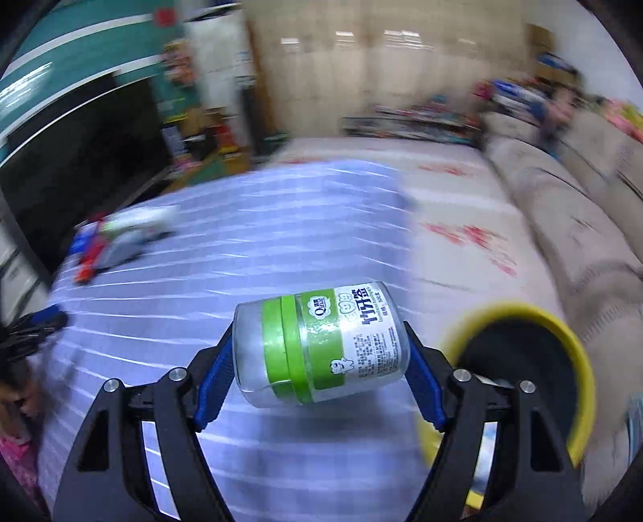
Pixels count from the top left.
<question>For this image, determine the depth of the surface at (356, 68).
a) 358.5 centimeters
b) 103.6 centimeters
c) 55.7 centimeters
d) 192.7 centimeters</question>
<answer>d)</answer>
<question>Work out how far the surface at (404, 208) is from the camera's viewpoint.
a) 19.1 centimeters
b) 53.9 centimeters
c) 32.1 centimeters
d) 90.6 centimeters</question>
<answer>c)</answer>
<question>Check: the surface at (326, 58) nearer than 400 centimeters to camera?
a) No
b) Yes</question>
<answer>b)</answer>
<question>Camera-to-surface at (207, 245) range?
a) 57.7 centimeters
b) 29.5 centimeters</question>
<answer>b)</answer>
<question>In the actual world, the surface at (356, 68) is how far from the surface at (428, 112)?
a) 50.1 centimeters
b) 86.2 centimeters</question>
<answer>b)</answer>
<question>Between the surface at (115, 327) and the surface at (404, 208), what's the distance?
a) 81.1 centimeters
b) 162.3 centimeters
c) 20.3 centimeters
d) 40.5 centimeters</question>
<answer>d)</answer>
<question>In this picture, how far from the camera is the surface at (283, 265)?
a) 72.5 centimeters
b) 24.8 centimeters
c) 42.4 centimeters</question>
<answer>b)</answer>
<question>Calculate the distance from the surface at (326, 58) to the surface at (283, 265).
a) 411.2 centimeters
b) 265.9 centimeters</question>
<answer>b)</answer>
